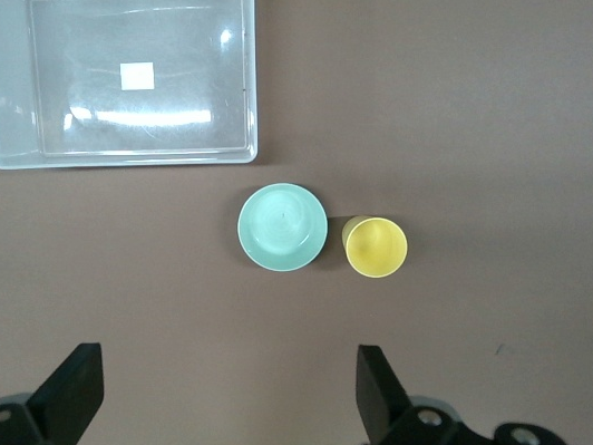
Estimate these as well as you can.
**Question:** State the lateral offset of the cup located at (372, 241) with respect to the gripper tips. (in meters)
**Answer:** right by 0.165

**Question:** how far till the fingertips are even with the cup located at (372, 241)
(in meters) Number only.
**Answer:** 0.415

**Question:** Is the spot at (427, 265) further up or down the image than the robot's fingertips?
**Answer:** up

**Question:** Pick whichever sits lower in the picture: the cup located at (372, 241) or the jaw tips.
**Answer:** the jaw tips

